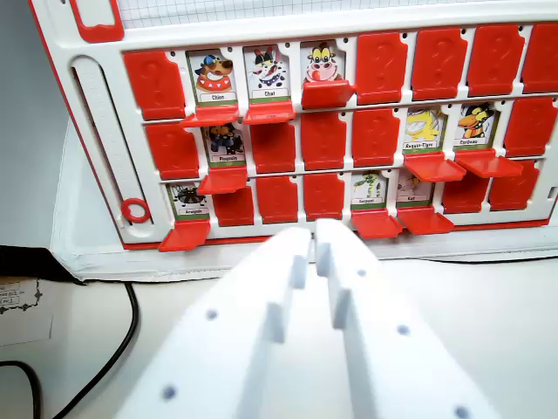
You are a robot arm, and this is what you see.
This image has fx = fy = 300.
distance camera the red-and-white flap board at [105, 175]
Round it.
Its depth is about 20 centimeters.
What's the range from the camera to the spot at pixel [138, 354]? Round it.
The spot at pixel [138, 354] sits about 23 centimeters away.
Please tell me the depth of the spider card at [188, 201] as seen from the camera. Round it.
22 centimeters, roughly.
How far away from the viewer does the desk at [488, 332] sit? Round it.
Roughly 22 centimeters from the viewpoint.
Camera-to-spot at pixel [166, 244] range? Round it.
Somewhere near 20 centimeters.
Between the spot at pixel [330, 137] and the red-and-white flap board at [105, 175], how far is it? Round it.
Somewhere around 15 centimeters.
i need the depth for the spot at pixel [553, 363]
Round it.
Its depth is about 21 centimeters.
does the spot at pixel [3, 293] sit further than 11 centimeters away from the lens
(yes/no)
Yes
